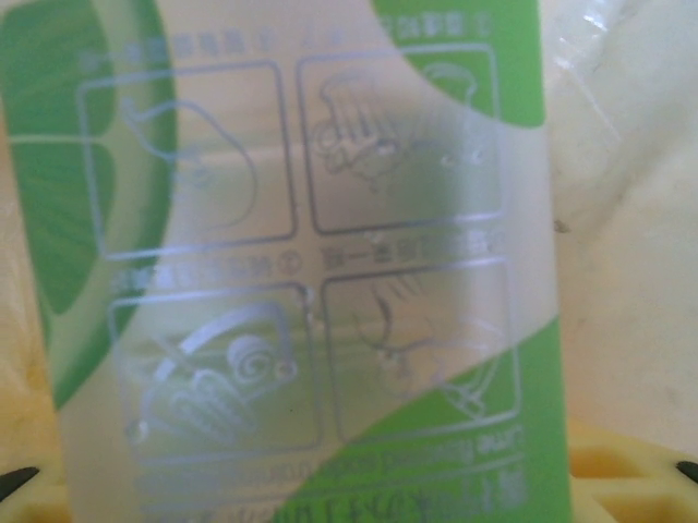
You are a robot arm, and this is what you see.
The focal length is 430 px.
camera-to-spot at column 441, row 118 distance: 5.2 cm
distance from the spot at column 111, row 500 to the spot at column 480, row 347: 4.9 cm
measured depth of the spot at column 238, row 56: 4.9 cm
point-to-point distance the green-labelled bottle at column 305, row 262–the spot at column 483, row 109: 2.9 cm
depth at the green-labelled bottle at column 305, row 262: 5.2 cm
